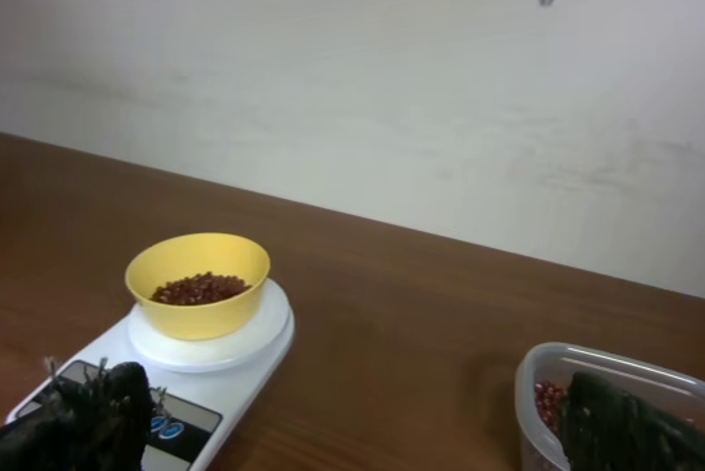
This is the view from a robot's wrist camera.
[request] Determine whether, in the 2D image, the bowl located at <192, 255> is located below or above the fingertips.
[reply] Above
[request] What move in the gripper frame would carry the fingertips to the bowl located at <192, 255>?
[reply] Left by 17.1 cm, down by 13.1 cm and forward by 30.8 cm
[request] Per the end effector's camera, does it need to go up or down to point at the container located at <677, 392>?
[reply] Down
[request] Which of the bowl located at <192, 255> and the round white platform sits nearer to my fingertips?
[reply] The round white platform
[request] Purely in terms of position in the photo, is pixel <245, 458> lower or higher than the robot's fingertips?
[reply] Lower
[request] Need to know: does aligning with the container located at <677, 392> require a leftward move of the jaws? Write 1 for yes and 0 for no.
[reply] 0
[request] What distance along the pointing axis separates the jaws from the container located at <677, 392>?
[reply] ~17.8 cm
